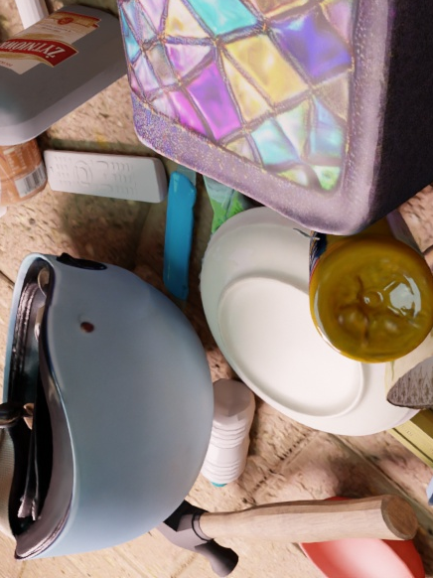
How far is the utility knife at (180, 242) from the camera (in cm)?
67.0
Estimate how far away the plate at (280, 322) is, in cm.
61.1
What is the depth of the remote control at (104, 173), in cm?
69.9
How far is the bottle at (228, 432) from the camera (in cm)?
79.3
